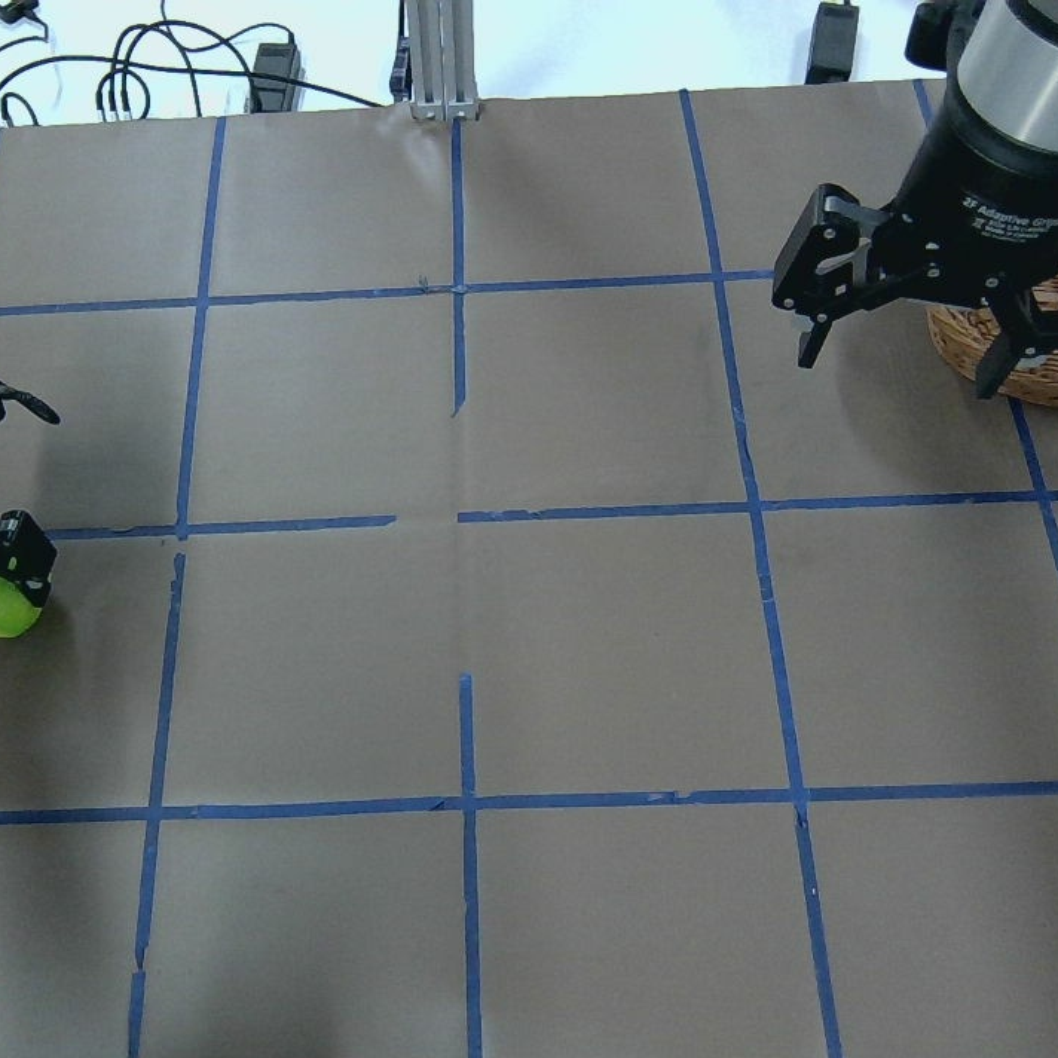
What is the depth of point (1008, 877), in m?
0.744
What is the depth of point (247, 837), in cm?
78.0
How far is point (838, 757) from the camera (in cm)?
78.5
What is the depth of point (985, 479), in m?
0.868
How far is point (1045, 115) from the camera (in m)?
0.373
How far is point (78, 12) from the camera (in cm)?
128.6
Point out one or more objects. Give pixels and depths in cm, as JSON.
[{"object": "aluminium frame post", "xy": [442, 33], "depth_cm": 97.1}]
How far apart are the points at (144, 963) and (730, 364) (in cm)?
68.8
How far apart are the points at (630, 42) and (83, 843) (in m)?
1.037
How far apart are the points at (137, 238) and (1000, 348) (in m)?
0.800
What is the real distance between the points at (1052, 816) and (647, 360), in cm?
48.4
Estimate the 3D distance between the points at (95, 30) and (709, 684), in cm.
107.1
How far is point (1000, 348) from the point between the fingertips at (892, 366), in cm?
5.2
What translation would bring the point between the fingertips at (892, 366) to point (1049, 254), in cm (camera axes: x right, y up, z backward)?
1.2, 2.6, 12.3
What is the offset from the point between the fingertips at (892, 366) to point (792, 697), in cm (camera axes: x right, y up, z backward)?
3.2, -21.6, -25.2
